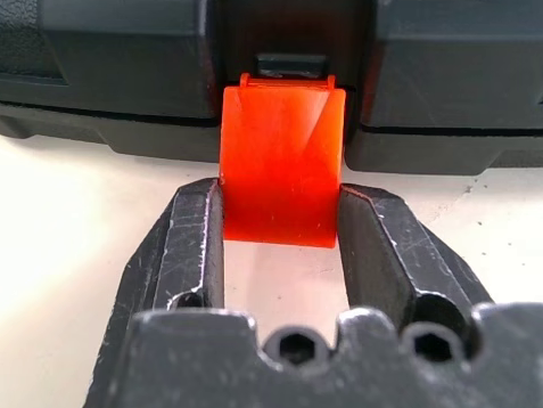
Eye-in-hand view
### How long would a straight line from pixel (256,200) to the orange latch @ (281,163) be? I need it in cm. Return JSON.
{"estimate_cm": 1.0}

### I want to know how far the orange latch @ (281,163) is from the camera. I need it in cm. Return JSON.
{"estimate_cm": 10.2}

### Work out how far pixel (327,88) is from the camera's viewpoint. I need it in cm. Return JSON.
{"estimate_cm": 9.9}

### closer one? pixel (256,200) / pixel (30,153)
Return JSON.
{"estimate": "pixel (256,200)"}

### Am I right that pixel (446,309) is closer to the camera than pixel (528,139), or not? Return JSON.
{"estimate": true}

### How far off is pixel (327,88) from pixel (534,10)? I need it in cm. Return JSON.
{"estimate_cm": 4.0}

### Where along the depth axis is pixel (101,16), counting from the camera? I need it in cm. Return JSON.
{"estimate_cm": 8.9}

